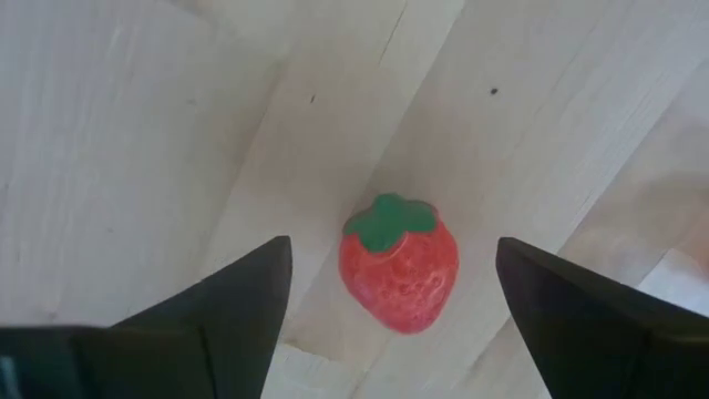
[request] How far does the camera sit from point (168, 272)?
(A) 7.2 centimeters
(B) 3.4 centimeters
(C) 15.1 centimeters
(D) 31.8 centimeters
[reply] C
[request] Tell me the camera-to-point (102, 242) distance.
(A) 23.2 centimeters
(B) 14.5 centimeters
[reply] B
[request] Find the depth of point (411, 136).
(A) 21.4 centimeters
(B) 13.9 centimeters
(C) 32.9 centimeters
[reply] B
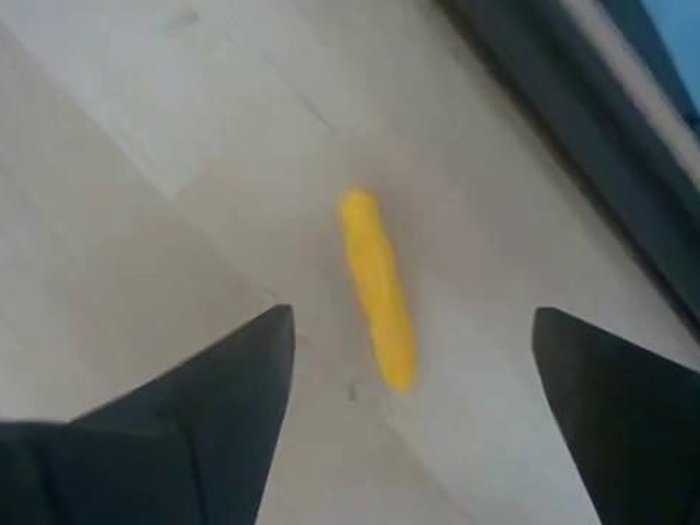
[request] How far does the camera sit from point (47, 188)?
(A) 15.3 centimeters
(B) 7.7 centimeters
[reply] A
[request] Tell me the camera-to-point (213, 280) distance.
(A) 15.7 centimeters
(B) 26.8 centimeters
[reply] A
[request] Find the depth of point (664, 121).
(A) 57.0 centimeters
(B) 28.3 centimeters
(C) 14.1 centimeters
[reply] C
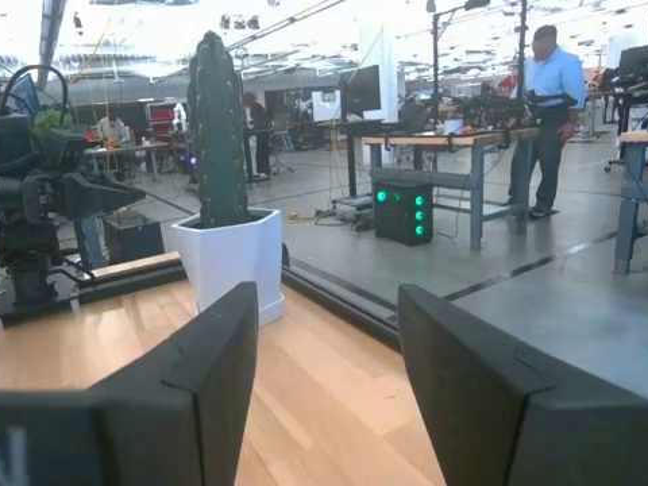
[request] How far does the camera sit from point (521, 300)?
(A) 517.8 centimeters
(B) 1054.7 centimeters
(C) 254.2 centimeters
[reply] C
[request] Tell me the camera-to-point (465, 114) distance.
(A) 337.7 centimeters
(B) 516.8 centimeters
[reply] A
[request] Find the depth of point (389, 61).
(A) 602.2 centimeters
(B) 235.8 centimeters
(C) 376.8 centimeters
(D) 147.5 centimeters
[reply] C
